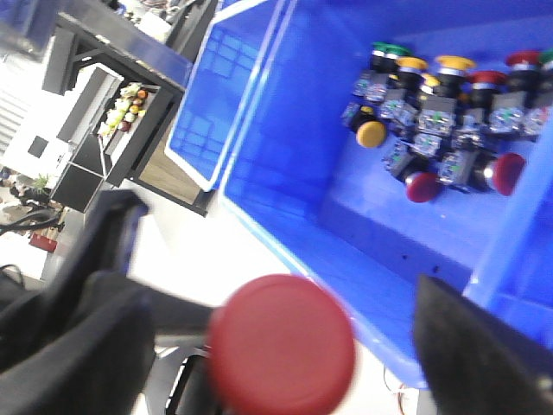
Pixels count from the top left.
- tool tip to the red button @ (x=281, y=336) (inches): 0.9
